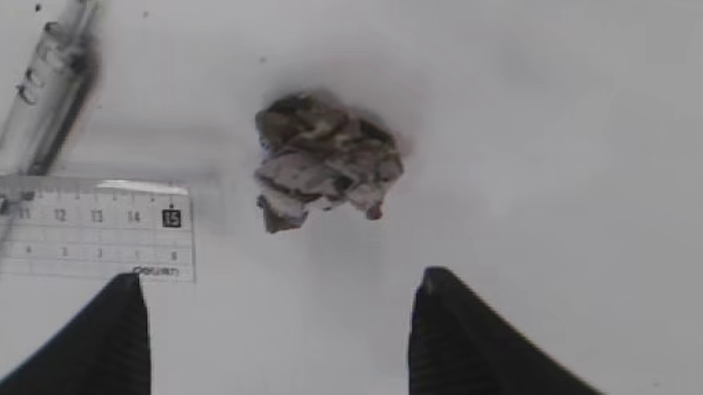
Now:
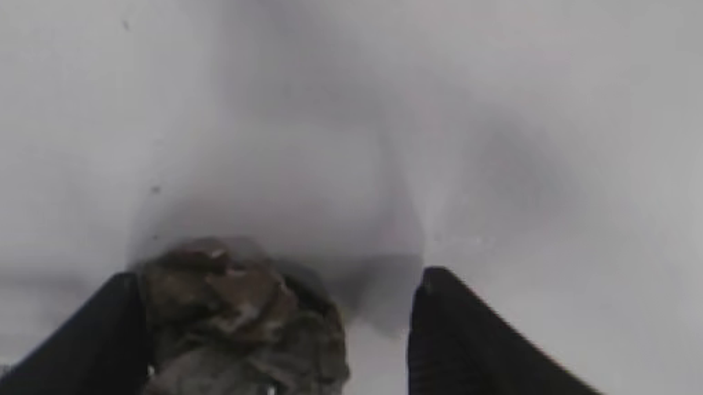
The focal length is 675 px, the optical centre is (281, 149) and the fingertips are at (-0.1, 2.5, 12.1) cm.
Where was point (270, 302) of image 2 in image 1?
[341, 125]
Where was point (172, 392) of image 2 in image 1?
[272, 175]
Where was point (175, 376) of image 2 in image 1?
[275, 166]
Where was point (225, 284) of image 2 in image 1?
[309, 115]
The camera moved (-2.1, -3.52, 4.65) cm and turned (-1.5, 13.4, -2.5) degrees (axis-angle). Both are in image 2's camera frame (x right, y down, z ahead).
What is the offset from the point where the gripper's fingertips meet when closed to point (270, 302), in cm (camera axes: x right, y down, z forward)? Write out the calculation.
In image 1: (341, 125)
Lens distortion: small
Without the rotation = (341, 125) rotated by (1.5, -13.4, 2.5) degrees = (184, 106)
Parallax in y = 106 - 302 = -196 px
Pixels from centre = 106 - 149 = -43 px
Depth = (focal length · move down - pixels from centre · move ahead) / parallax = (675 · (-3.52) - (-43) · 4.65) / (-196) = (-2376 - (-199.95)) / (-196) = -2176.05 / (-196) = 11.1 cm
Right of the camera = (x - centre x) · depth / focal length = (270 - 281) · 11.1 / 675 = -0.2 cm
Down from the camera = (y - centre y) · depth / focal length = (302 - 149) · 11.1 / 675 = 2.5 cm
From the fingertips = (right, down, depth) - fingertips = (-0.2, 2.5, 11.1) - (-0.1, 2.5, 12.1) = (-0.1, 0.0, -1.0) cm
Would the fingertips close on that exact spot? yes
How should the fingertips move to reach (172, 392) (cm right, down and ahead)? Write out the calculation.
In image 1: (272, 175)
Lens distortion: small
Without the rotation = (272, 175) rotated by (1.5, -13.4, 2.5) degrees = (110, 154)
Parallax in y = 154 - 392 = -238 px
Pixels from centre = 154 - 149 = 5 px
Depth = (focal length · move down - pixels from centre · move ahead) / parallax = (675 · (-3.52) - 5 · 4.65) / (-238) = (-2376 - 23.25) / (-238) = -2399.25 / (-238) = 10.1 cm
Right of the camera = (x - centre x) · depth / focal length = (172 - 281) · 10.1 / 675 = -1.6 cm
Down from the camera = (y - centre y) · depth / focal length = (392 - 149) · 10.1 / 675 = 3.6 cm
From the fingertips = (right, down, depth) - fingertips = (-1.6, 3.6, 10.1) - (-0.1, 2.5, 12.1) = (-1.5, 1.1, -2.0) cm
Would the fingertips close on that exact spot? yes
